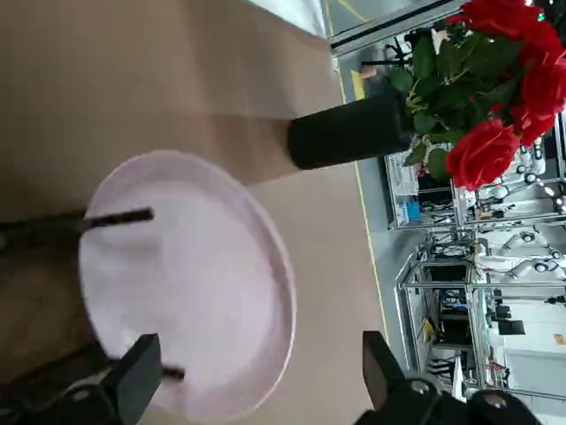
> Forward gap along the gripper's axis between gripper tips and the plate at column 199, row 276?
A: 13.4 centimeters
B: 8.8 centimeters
B
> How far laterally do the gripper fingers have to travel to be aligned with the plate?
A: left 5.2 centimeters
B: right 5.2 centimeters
A
